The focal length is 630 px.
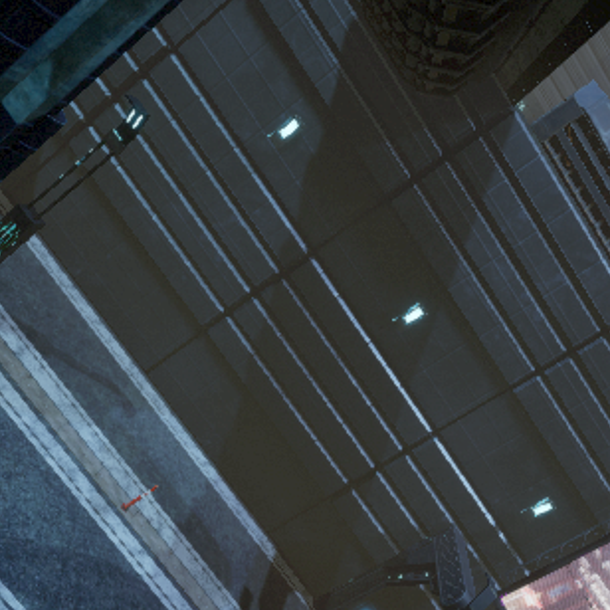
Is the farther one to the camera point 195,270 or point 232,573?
point 195,270

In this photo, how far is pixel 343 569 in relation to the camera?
59.9 feet

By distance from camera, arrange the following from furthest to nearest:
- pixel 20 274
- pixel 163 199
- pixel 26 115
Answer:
pixel 163 199 > pixel 20 274 > pixel 26 115

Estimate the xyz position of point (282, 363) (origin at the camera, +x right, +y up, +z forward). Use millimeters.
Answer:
(-617, -1703, 17443)

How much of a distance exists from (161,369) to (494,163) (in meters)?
10.4

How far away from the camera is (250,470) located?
717 inches

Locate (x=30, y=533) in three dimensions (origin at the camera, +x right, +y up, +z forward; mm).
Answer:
(-4882, -4105, 10890)

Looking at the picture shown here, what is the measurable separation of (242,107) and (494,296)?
798 centimetres

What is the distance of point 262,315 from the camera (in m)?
17.3

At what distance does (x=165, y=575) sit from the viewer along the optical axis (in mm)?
13271

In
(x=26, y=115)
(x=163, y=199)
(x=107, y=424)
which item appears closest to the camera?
(x=26, y=115)

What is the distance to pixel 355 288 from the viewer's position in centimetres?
1712

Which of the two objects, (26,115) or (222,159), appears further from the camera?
(222,159)

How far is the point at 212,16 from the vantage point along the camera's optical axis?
17.0 m

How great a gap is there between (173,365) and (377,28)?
9926mm

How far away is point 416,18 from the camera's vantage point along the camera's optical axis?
1072 centimetres

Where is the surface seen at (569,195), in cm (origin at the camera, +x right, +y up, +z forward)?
(664, 263, 1633)

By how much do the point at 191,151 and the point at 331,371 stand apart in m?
6.75

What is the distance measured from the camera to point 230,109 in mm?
16972

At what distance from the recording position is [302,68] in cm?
1645

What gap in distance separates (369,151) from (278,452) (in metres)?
8.53

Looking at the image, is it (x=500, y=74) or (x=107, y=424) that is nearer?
(x=107, y=424)

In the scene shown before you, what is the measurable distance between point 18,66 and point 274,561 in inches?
651
